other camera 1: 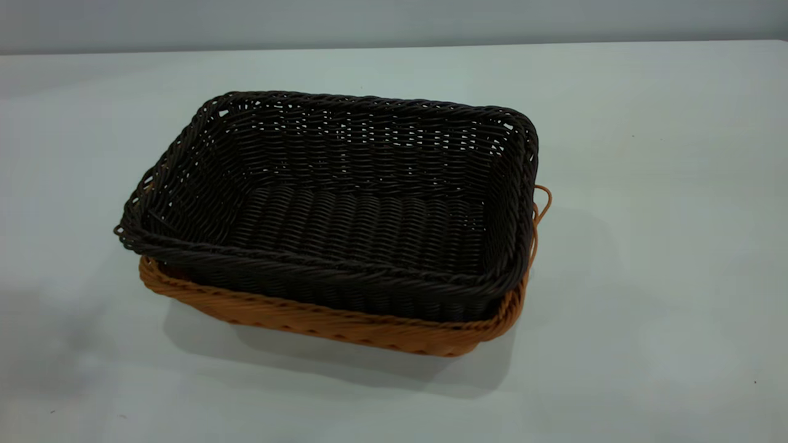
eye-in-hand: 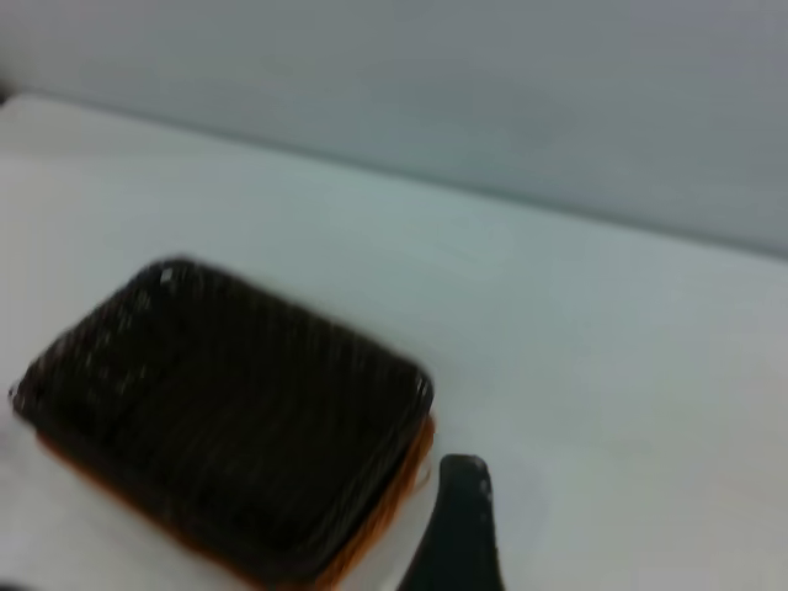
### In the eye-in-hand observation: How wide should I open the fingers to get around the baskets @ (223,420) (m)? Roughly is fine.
0.20

